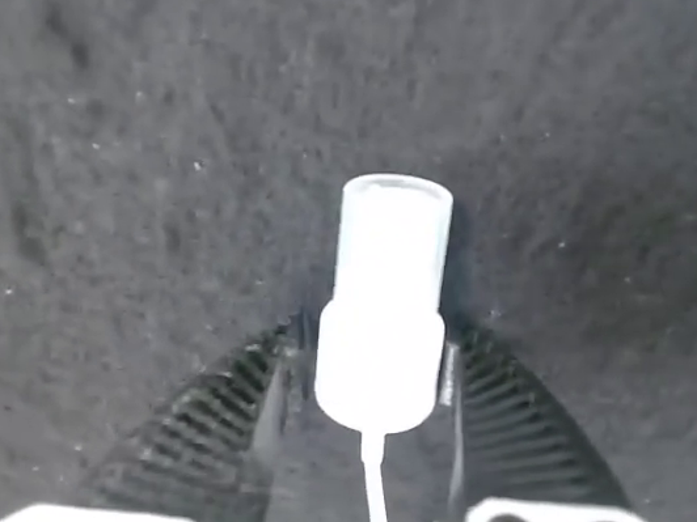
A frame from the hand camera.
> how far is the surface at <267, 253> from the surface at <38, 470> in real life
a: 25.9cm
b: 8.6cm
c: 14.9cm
b
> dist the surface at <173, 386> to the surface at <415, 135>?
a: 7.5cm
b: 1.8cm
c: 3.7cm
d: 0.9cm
a
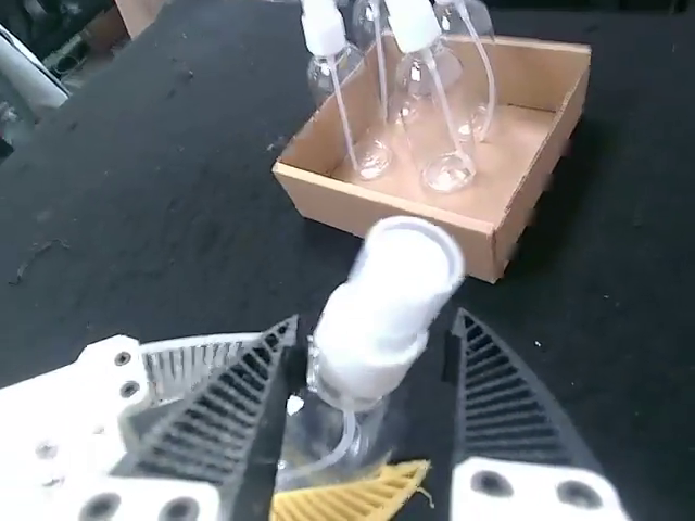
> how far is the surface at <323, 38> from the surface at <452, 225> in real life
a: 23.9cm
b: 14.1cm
b
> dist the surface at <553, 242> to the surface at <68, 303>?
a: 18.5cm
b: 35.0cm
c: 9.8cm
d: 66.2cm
b
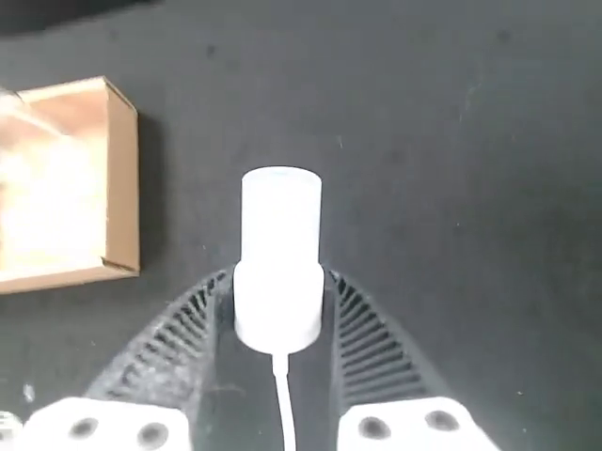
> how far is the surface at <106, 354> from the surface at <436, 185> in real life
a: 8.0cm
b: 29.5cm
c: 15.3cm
b
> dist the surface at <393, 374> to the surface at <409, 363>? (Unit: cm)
0.5cm
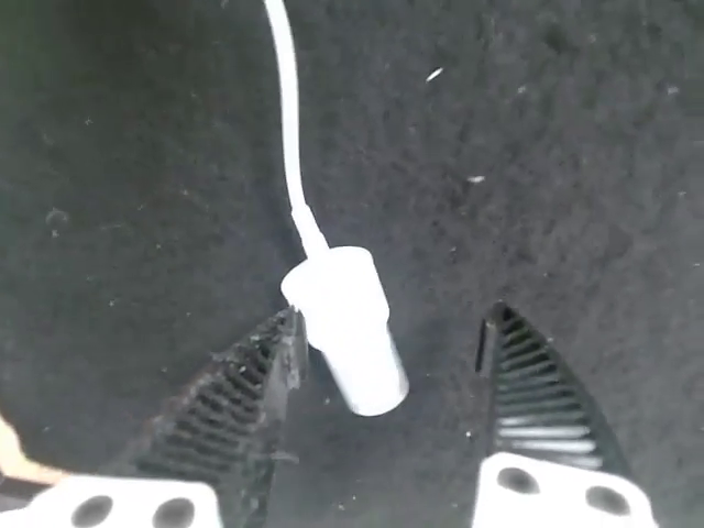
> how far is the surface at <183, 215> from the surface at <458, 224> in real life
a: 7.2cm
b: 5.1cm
a
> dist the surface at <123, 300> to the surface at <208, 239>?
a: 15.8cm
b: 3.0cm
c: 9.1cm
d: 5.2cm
b
